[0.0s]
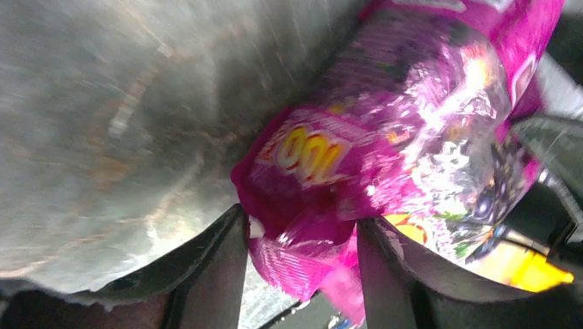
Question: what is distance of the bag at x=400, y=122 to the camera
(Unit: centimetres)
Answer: It's about 12.9 cm away.

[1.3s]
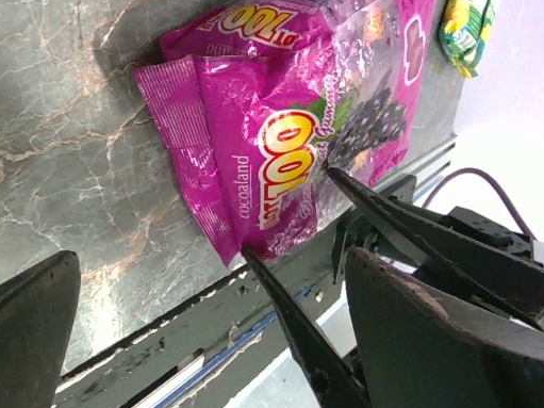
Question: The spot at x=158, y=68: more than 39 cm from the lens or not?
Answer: no

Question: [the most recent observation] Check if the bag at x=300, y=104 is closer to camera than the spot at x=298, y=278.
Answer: yes

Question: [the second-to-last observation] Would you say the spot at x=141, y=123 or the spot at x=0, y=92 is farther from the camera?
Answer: the spot at x=141, y=123

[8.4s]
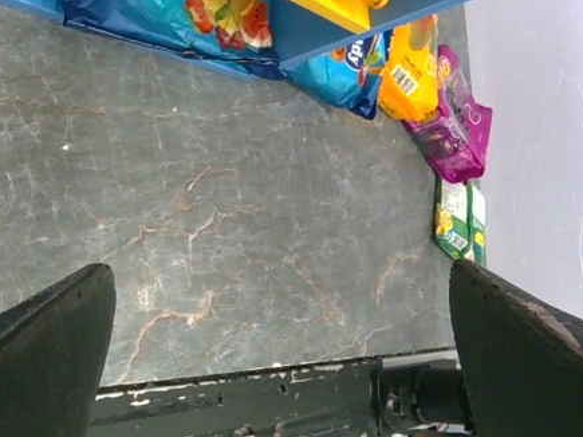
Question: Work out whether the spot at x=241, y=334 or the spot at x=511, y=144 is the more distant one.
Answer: Probably the spot at x=511, y=144.

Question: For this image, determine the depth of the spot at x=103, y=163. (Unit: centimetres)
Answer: Roughly 41.1 cm from the viewpoint.

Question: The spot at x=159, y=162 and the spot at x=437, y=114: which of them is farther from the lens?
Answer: the spot at x=437, y=114

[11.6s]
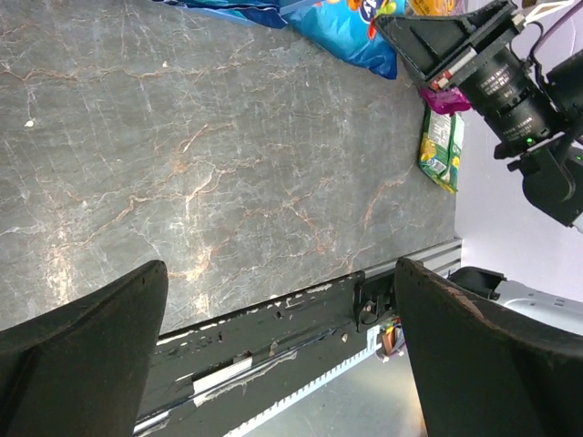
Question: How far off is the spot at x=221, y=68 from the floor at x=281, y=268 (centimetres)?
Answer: ~20.6 cm

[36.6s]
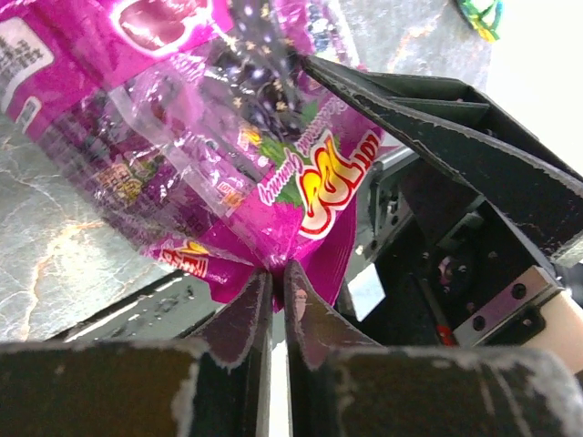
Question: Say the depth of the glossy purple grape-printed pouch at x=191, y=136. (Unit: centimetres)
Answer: Around 12.7 cm.

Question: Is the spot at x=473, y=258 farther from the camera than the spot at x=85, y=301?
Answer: no

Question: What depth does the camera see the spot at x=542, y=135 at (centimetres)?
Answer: The spot at x=542, y=135 sits about 63.5 cm away.

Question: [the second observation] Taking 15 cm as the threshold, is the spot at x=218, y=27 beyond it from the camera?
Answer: yes

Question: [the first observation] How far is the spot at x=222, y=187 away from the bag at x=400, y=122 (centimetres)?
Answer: roughly 7.7 cm

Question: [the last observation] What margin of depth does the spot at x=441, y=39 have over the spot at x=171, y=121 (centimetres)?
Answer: The spot at x=441, y=39 sits 32.6 cm further back.

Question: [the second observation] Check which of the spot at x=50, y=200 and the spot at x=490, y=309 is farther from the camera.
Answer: The more distant is the spot at x=490, y=309.

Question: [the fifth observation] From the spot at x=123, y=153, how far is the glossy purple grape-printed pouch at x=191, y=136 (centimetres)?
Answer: About 2.2 cm apart.

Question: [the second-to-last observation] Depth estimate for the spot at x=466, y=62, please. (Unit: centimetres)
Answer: 37.5 cm.

